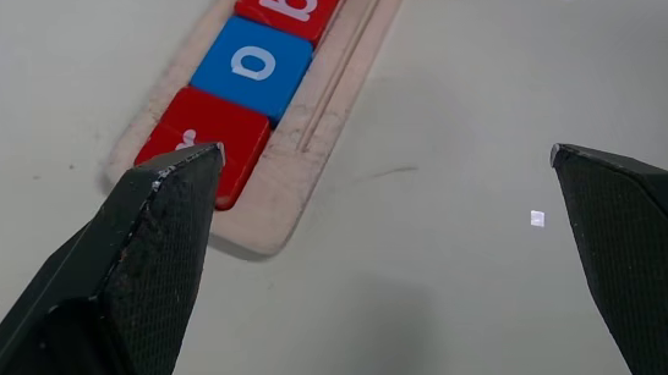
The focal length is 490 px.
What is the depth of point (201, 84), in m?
0.150
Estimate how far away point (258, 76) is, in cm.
15.4
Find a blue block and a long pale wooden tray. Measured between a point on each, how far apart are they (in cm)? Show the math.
Blue block: at (253, 67), depth ≈ 15.5 cm
Long pale wooden tray: at (262, 220), depth ≈ 13.9 cm
Difference across the image ≈ 4.6 cm
Depth difference = 15.5 - 13.9 = 1.6 cm
Total distance = √(difference across the image² + depth difference²) = √(4.6² + 1.6²) = 4.9 cm
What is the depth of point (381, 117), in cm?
15.9
